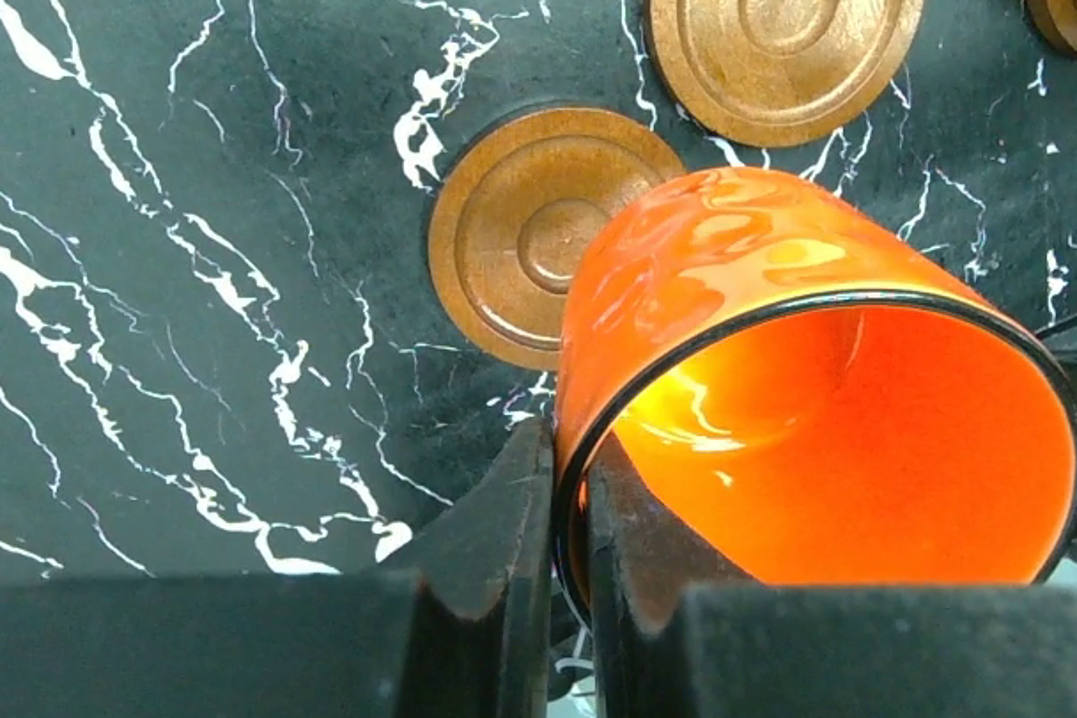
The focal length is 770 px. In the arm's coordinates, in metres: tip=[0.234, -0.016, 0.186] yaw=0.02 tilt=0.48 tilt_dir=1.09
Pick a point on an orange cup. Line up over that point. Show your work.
Orange cup: pixel (714, 289)
Where the gripper would land: (473, 205)
Offset right in the image ≈ 0.019 m
Offset up in the image ≈ 0.037 m (measured in the arm's xy plane; from this camera angle, the point appears below the landing spot)
Image right, in the arm's axes = (cos(yaw), sin(yaw)) = (cos(0.02), sin(0.02)) = (1.000, 0.020)
Image up, in the arm's axes = (-sin(yaw), cos(yaw)) = (-0.020, 1.000)
Move = offset right · image right + offset up · image up = 0.019 · (1.000, 0.020) + 0.037 · (-0.020, 1.000) = (0.018, 0.037) m
New position = tip + move = (0.234, -0.016) + (0.018, 0.037) = (0.252, 0.021) m
Length of the move = √(0.018² + 0.037²) = 0.041 m
Lined up before moving (within 0.02 m)? 0.041 ≥ 0.02, so no
